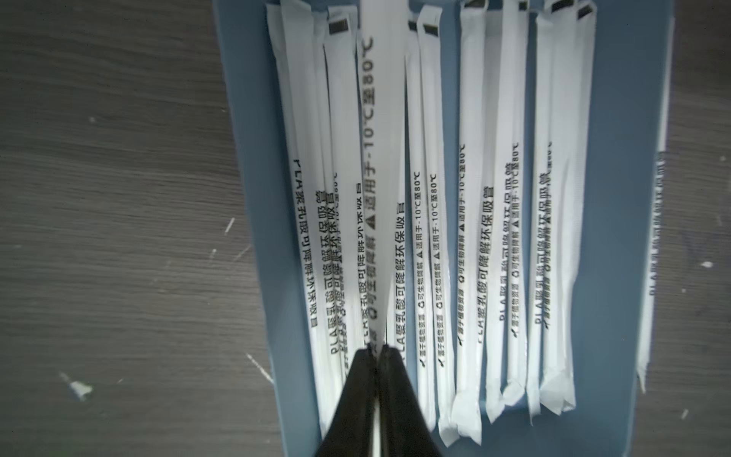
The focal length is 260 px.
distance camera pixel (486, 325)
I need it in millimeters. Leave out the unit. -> 158
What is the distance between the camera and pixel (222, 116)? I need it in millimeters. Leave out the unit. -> 135
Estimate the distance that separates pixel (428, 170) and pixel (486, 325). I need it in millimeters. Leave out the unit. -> 97
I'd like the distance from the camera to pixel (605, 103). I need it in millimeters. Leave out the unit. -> 138
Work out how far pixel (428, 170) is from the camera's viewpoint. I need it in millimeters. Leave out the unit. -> 138
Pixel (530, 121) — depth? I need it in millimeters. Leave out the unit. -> 144
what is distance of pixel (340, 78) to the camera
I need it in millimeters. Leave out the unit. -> 130
